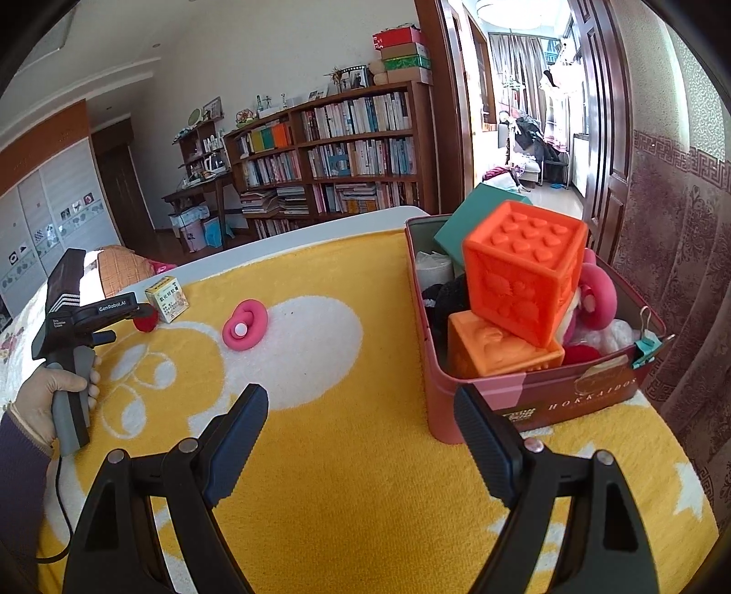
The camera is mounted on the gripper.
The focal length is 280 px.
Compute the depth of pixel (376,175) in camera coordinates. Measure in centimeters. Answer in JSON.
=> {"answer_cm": 145.8}
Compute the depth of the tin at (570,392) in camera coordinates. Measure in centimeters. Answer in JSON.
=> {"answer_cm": 11.7}
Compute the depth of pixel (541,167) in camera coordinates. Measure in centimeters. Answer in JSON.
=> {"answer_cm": 307.9}
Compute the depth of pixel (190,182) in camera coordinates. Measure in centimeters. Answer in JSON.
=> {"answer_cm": 213.4}
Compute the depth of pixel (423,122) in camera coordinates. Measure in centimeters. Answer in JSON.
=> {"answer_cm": 115.5}
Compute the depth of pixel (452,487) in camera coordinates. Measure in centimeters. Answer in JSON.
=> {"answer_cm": 12.6}
